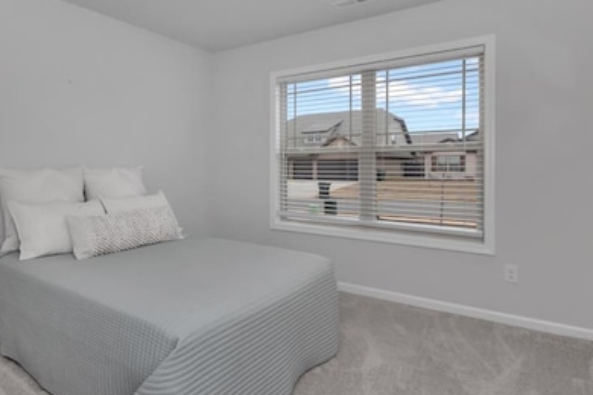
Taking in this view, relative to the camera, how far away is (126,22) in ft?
10.3

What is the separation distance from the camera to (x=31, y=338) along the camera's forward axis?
193 cm

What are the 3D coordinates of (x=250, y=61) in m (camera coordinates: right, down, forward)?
(-0.49, -1.39, 3.93)

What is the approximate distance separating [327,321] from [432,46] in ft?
7.08

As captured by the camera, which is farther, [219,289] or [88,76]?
[88,76]

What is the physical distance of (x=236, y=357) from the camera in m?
1.63

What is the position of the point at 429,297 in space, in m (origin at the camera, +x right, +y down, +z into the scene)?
(0.97, 0.74, 3.28)

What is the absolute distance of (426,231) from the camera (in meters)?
3.33

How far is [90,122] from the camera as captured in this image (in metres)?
2.94

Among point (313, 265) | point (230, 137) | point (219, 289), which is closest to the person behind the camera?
point (219, 289)

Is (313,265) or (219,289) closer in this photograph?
(219,289)

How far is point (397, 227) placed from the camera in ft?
11.2

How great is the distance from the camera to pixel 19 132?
248 centimetres

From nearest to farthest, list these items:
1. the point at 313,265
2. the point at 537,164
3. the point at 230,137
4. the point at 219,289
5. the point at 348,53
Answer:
the point at 219,289 → the point at 313,265 → the point at 537,164 → the point at 348,53 → the point at 230,137

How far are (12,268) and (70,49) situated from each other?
167 centimetres

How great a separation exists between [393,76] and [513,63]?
822 millimetres

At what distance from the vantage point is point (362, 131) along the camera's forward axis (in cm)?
352

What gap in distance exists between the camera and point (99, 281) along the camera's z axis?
1863mm

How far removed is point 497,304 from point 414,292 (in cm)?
55

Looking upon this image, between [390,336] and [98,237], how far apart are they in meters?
1.94

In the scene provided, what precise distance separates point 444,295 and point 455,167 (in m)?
0.96

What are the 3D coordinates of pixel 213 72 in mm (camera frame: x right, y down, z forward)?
(-918, -1371, 4169)

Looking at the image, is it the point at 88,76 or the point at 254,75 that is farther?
the point at 254,75
